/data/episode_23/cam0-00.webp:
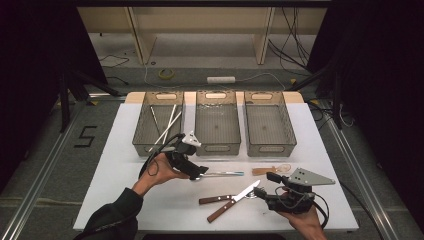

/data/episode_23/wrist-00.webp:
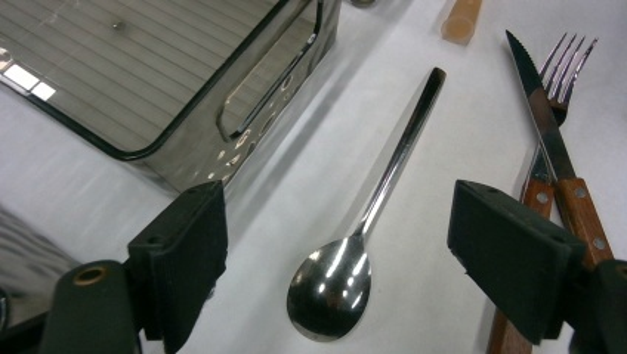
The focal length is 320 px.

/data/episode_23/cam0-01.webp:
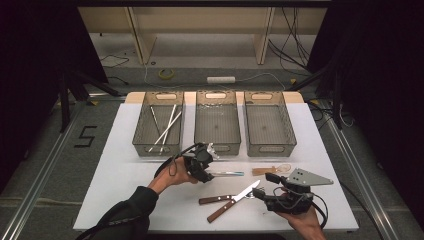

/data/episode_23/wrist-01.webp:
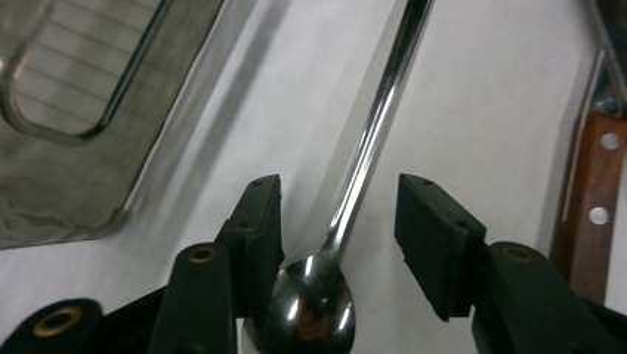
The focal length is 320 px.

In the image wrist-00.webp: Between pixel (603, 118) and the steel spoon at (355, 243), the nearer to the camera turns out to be the steel spoon at (355, 243).
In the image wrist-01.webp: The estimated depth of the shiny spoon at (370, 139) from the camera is 12.4 cm.
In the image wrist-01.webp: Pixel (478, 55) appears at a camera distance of 12.7 cm.
